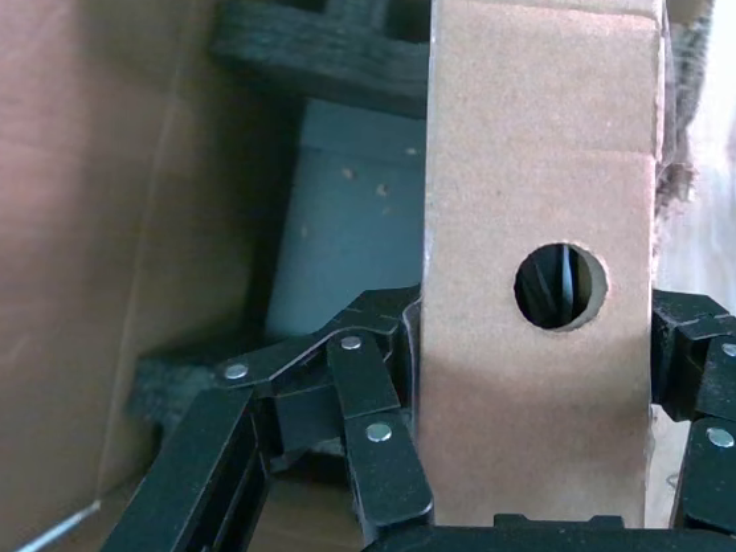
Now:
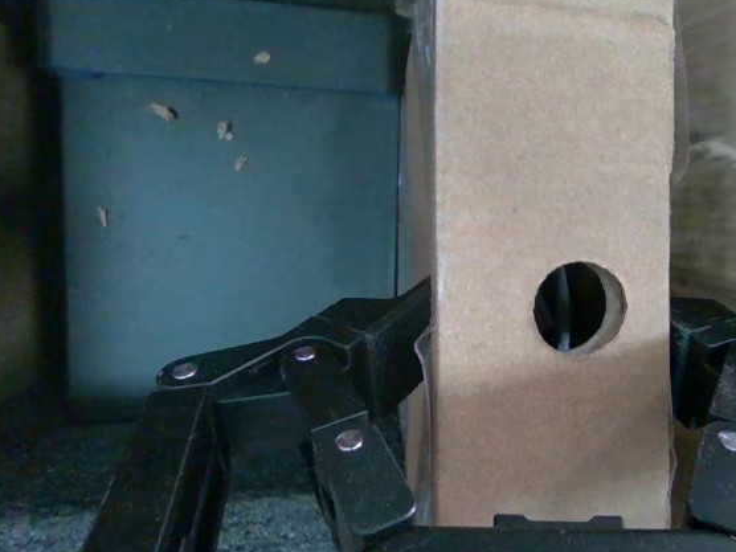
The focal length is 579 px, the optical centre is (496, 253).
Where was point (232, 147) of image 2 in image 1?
[384, 200]
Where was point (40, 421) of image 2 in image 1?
[246, 346]
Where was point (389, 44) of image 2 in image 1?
hidden
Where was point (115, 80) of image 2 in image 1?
[328, 153]
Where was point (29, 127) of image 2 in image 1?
[277, 175]
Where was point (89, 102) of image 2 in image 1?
[311, 164]
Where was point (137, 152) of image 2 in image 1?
[330, 196]
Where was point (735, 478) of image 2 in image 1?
on the gripper
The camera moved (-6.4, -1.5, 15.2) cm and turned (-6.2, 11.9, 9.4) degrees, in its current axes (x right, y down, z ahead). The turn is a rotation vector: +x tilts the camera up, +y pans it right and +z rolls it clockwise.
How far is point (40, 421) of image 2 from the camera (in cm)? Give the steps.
Same point in image 1: (246, 346)
Lens distortion: small
Corrected for the turn = (246, 346) rotated by (6.2, -11.9, -9.4) degrees = (109, 344)
Parallax in y = 344 − 421 = -77 px
Pixels from centre = 344 − 253 = 91 px
Depth = (focal length × move down − pixels from centre × move ahead) / parallax = (579 × (-1.5) − 91 × 15.2) / (-77) = (-868.5 − 1383.2) / (-77) = -2251.7 / (-77) = 29.2 cm
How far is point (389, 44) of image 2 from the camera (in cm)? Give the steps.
Same point in image 1: hidden, so can't triangulate
Depth by eye ≈ 30.2 cm
